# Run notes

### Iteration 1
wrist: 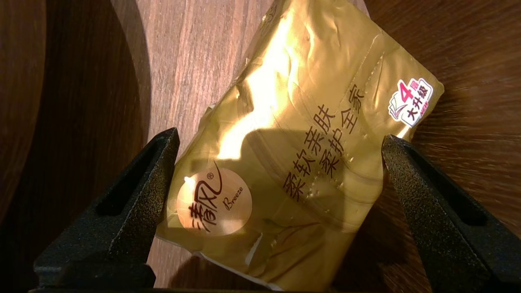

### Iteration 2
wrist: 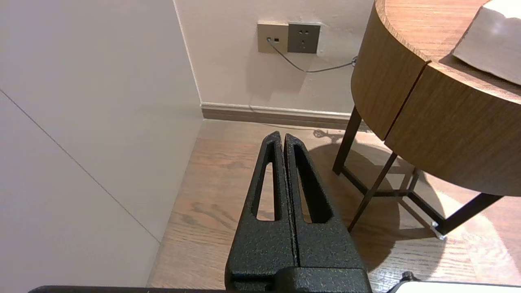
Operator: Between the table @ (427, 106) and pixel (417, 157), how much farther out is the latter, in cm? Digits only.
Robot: 6.0
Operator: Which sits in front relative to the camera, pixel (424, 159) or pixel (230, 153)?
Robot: pixel (424, 159)
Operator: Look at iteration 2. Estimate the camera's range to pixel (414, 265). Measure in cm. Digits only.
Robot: 85.1
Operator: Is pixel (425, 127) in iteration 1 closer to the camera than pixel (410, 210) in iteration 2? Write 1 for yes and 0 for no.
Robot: 1
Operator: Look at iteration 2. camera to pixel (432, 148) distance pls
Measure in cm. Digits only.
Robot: 39.0
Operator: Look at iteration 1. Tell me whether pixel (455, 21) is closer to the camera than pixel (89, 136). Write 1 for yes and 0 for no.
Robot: 1
